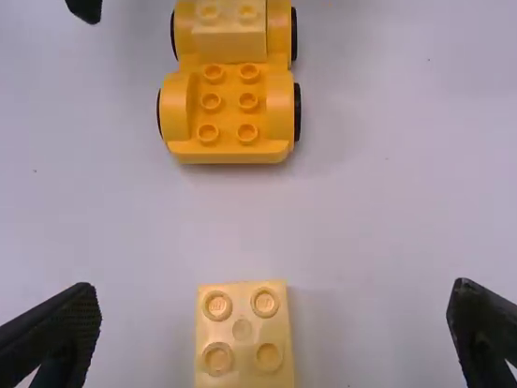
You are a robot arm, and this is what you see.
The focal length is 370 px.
Distance, please: fingertips to the loose four-stud block @ 243,337.
3.4 cm
